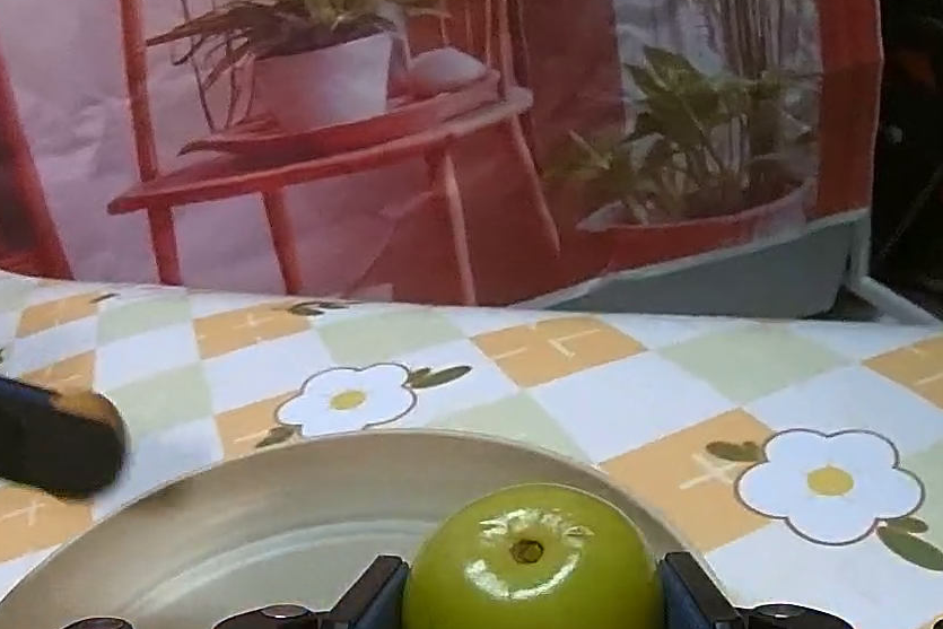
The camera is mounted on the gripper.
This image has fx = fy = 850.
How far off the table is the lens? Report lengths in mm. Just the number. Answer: 161
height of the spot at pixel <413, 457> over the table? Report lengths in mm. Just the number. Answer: 23
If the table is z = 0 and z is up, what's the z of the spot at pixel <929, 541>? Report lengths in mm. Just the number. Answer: 0
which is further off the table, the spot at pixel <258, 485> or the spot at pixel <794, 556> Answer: spot at pixel <258, 485>
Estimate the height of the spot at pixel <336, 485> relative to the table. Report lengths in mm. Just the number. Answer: 18
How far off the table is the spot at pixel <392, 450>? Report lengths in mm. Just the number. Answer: 24
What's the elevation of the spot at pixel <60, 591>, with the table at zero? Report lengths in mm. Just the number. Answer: 20
